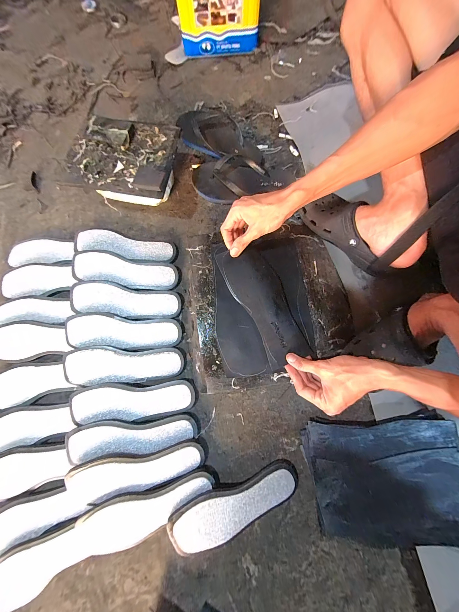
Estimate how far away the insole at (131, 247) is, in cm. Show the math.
Opposite edges: (76, 238), (176, 254)
Real span ~ 24.2 cm
Span in the image = sqrt((176 - 76)**2 + (254 - 238)**2) = 101 px
Focal length ~ 210 px
Distance = focal length * real span / span in the image = 210 * 24.2 / 101 = 50.3 cm
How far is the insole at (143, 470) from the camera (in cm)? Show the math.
Opposite edges: (66, 489), (204, 453)
Real span ~ 25.7 cm
Span in the image = sqrt((204 - 66)**2 + (489 - 453)**2) = 143 px
Distance = focal length * real span / span in the image = 210 * 25.7 / 143 = 37.7 cm
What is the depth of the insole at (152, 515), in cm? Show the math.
Opposite edges: (84, 542), (213, 477)
Real span ~ 25.3 cm
Span in the image = sqrt((213 - 84)**2 + (542 - 477)**2) = 144 px
Distance = focal length * real span / span in the image = 210 * 25.3 / 144 = 36.9 cm
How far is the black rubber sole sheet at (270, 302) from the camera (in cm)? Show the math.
Opposite edges: (221, 247), (280, 371)
Real span ~ 26.8 cm
Span in the image = sqrt((280 - 221)**2 + (371 - 247)**2) = 137 px
Distance = focal length * real span / span in the image = 210 * 26.8 / 137 = 41.1 cm
